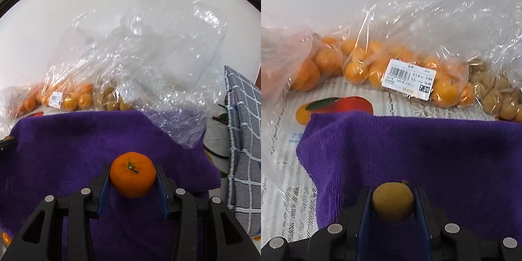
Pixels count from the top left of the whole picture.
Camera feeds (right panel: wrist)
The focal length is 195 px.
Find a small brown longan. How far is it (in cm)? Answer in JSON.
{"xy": [393, 202], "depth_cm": 10.2}
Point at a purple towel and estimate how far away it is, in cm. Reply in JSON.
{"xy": [459, 164], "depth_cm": 17.5}
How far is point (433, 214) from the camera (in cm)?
8.8
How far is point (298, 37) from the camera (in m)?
0.190
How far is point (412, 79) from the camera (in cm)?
21.6
